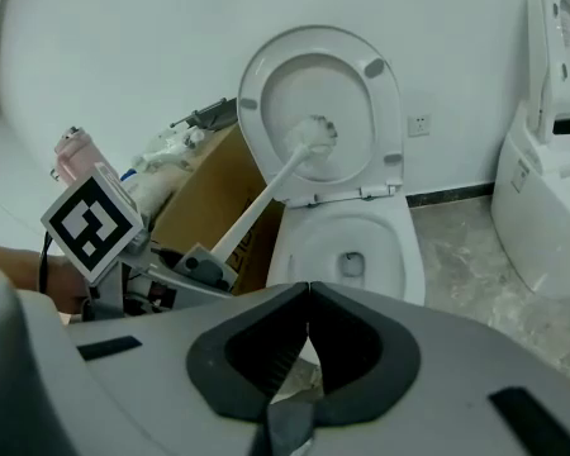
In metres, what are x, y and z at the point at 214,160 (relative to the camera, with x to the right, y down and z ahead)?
(-0.187, -0.172, 0.468)

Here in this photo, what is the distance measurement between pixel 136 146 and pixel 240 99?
830 mm

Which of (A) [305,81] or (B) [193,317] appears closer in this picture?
(B) [193,317]

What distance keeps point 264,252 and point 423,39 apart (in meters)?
0.834

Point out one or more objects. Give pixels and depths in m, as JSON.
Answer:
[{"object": "bowl", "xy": [347, 246], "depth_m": 0.604}]

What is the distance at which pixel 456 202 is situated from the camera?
72.7 centimetres

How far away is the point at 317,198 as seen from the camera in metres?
0.530

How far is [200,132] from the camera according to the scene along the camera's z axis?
1.769ft

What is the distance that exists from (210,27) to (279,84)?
39.1cm

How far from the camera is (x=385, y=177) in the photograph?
1.366 ft

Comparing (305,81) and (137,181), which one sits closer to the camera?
(305,81)

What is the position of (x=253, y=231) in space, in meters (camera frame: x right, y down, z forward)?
(-0.100, 0.011, 0.619)

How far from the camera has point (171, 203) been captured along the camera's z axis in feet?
1.182

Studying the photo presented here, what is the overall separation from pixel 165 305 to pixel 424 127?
0.804 metres

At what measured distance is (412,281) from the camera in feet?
1.090

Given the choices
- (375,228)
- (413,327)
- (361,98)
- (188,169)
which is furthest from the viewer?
(375,228)

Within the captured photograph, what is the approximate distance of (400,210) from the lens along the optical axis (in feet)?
1.410

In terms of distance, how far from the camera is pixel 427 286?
62.3cm
